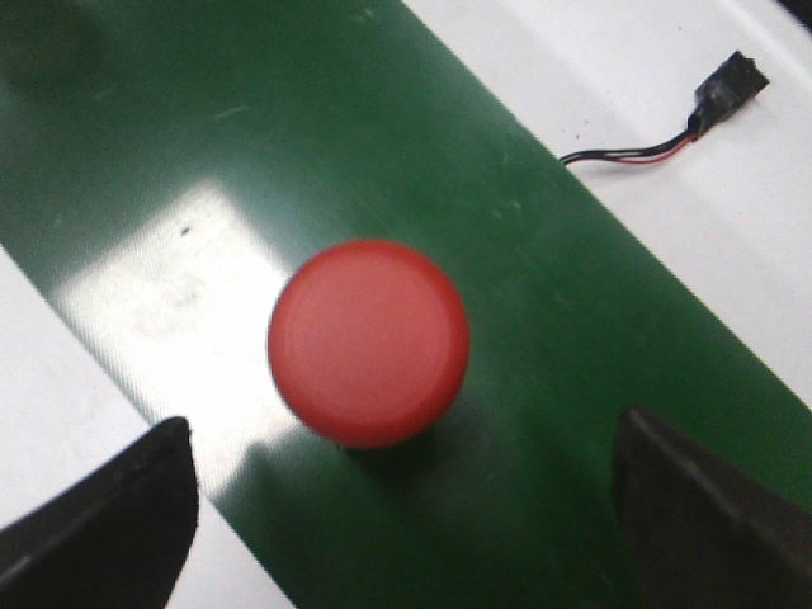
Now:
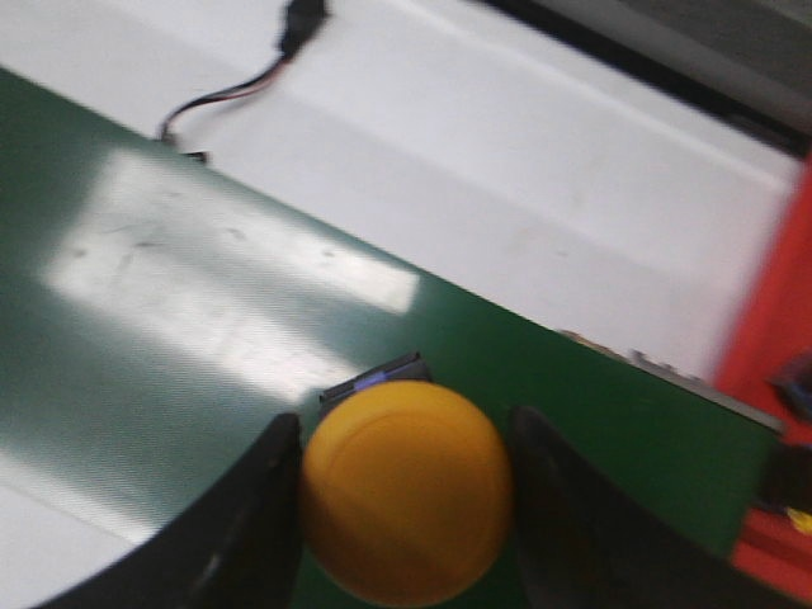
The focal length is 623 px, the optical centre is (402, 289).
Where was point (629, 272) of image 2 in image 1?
out of view
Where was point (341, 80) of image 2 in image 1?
[748, 182]
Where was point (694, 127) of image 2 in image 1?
out of view
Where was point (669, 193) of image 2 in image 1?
out of view
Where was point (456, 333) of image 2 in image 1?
out of view
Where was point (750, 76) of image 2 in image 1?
out of view
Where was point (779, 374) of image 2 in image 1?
out of view
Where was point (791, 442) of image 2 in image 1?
out of view
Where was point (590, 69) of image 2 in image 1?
out of view
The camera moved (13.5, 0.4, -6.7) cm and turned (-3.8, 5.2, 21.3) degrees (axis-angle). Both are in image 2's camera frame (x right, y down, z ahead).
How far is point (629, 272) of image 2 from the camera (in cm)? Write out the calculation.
In image 1: out of view, so can't triangulate
Estimated depth ≈ 35.6 cm
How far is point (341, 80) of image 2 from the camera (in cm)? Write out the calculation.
In image 1: (748, 182)
Lens distortion: small
Corrected for the turn = (748, 182) rotated by (3.8, -5.2, -21.3) degrees = (617, 39)
Shift in x = 617 - 341 = 276 px
Pixels from centre = 617 - 402 = 215 px
Depth = (focal length × move right - pixels from centre × move ahead) / shift = (623 × 13.5 - 215 × (-6.7)) / 276 = (8410.5 - (-1440.5)) / 276 = 9851 / 276 = 35.7 cm
